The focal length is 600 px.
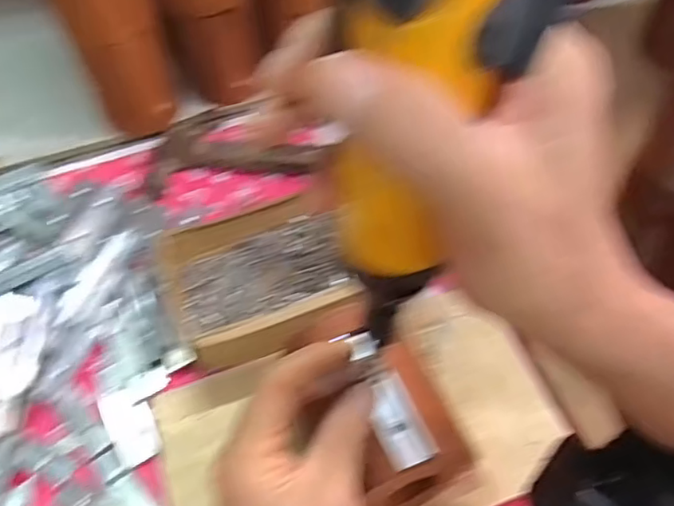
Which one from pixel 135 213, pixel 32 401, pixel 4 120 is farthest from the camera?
pixel 4 120

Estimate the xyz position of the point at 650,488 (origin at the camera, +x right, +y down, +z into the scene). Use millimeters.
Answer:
(108, 81, 206)

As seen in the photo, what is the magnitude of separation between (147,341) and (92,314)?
4.7 centimetres

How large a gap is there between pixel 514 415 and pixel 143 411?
9.56 inches

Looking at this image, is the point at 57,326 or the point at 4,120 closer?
the point at 57,326

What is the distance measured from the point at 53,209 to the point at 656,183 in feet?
1.51

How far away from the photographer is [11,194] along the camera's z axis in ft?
1.71

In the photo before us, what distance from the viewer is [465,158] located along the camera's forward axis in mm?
146

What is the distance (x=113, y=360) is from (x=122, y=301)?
0.149 feet

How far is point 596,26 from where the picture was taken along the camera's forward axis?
0.62 meters

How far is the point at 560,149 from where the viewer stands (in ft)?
0.52

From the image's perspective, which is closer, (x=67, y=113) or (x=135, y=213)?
(x=135, y=213)

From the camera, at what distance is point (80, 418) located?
1.318 ft

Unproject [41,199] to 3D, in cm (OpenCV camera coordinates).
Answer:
(-25.5, -4.6, 51.6)

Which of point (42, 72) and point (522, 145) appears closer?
point (522, 145)

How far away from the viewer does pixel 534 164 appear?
0.509 ft

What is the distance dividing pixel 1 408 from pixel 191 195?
22.1 centimetres

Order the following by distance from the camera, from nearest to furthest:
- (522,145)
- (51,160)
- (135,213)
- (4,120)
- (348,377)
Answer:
(522,145) → (348,377) → (135,213) → (51,160) → (4,120)

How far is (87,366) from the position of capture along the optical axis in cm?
42.2

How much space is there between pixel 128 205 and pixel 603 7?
0.51 metres

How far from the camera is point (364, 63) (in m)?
0.14

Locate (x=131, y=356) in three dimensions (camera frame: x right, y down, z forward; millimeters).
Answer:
(-146, 73, 426)

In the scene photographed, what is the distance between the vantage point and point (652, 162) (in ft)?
1.21
